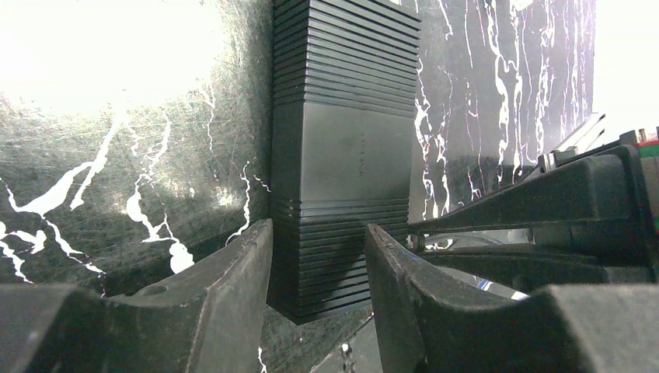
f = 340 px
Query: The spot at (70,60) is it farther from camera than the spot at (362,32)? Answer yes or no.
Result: no
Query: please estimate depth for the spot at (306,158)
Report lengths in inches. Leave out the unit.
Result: 5.2
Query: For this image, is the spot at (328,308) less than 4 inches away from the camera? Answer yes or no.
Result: no
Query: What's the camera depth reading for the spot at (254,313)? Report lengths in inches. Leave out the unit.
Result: 4.4
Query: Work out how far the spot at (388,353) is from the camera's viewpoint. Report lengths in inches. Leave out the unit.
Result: 3.9
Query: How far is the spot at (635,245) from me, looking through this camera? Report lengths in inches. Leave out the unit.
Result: 4.4
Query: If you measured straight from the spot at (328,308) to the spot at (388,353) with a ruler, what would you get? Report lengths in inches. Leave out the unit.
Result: 2.1
